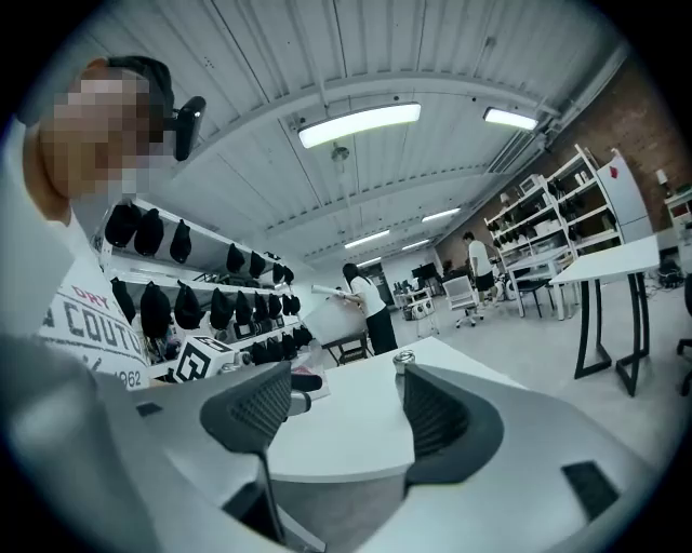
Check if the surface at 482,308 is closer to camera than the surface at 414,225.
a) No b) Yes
b
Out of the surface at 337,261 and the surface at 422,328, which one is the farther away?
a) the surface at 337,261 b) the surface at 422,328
a
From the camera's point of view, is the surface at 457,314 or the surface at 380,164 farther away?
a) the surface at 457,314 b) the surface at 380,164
a
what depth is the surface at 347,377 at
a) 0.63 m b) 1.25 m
a
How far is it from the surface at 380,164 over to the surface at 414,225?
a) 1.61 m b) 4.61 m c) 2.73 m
c
